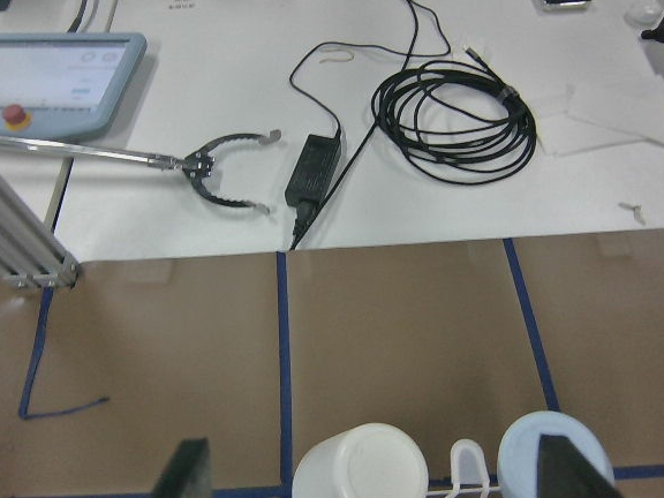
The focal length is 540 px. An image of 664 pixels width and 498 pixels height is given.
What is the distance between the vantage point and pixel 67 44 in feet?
2.738

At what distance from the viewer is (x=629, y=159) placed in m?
0.701

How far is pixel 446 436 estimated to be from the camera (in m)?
0.459

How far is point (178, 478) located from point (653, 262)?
550mm

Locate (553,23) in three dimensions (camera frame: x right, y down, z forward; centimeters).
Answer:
(35.1, -35.7, 85.2)

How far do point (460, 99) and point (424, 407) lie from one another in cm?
47.0

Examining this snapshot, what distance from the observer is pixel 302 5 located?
908 millimetres

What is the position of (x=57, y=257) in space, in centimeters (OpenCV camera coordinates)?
(-26.8, 0.8, 52.2)

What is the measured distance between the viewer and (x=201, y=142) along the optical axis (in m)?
0.749

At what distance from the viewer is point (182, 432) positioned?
1.540 feet

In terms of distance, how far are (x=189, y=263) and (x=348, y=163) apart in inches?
10.48

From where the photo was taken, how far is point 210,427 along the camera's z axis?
0.471 m

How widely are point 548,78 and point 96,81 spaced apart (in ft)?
2.161

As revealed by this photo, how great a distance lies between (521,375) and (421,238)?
221 millimetres

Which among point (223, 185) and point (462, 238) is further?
point (223, 185)

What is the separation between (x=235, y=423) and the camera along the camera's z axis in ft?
1.548

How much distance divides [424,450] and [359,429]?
167 millimetres

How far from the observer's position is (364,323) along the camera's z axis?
0.517m

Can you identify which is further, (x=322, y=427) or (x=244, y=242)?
(x=244, y=242)

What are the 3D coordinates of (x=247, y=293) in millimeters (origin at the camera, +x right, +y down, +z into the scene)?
(-85, 45, 538)

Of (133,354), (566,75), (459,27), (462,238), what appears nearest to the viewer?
(133,354)

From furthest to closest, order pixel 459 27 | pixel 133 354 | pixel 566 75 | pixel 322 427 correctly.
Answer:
1. pixel 459 27
2. pixel 566 75
3. pixel 133 354
4. pixel 322 427

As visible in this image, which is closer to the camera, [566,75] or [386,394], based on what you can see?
[386,394]
